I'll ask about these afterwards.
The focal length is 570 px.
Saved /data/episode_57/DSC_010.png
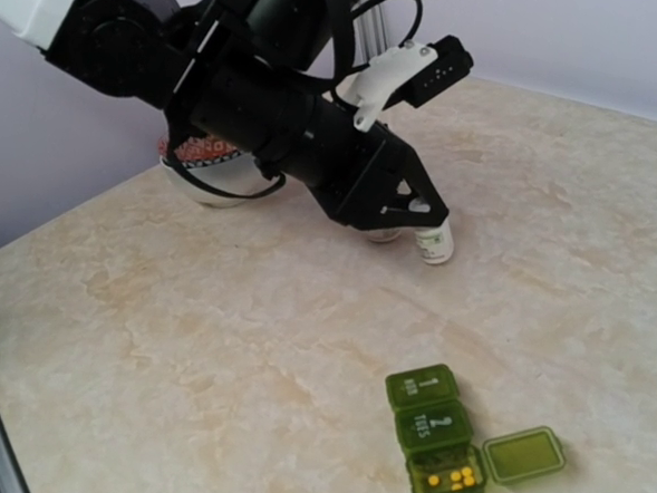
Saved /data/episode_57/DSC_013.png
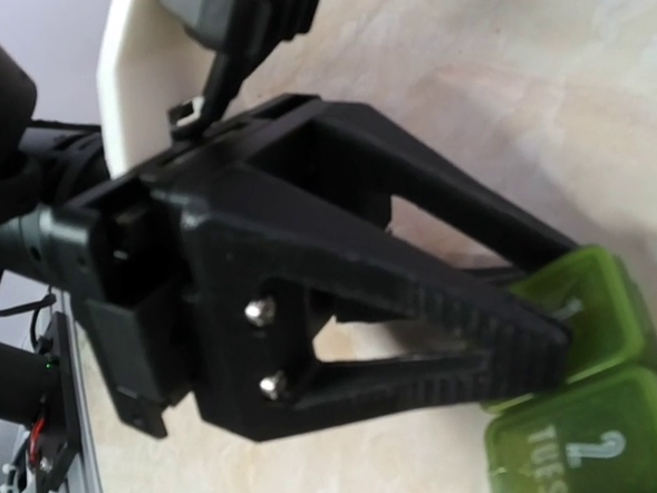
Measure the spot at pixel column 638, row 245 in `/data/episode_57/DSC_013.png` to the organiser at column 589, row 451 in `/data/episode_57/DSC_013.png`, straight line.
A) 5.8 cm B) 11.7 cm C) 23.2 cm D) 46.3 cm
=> A)
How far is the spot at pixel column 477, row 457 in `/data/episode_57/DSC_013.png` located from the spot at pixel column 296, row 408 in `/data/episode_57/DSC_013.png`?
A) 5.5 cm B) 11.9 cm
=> A)
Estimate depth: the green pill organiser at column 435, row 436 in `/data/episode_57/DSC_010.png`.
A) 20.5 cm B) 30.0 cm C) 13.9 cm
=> B)
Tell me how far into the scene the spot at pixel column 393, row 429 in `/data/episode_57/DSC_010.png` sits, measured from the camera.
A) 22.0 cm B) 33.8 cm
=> B)
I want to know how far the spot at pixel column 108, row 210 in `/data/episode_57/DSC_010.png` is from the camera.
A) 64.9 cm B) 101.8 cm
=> A)
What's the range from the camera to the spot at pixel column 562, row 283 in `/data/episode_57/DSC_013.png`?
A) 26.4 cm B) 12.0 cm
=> B)
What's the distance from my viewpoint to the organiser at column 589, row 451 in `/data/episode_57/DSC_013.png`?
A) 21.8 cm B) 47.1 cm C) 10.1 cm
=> C)
